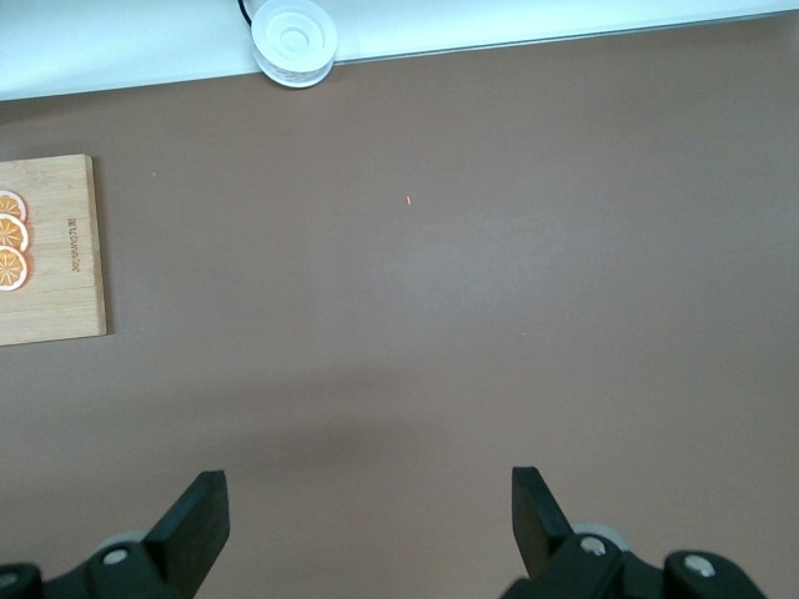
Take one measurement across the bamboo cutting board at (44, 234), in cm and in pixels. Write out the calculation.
Real size ≈ 23.6 cm
Opposite edges: (38, 159), (53, 338)
Size in pixels = √((53 - 38)² + (338 - 159)²) = 180 px
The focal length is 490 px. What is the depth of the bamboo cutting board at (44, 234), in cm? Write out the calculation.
Distance from the camera = focal length · real size / size in pixels = 490 · 23.6 / 180 = 64.2 cm
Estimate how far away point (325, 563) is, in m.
0.62
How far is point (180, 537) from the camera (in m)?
0.12
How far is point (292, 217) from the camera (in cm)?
64.2
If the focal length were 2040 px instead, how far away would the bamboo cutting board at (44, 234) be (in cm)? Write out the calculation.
Distance from the camera = focal length · real size / size in pixels = 2040 · 23.6 / 180 = 267.5 cm
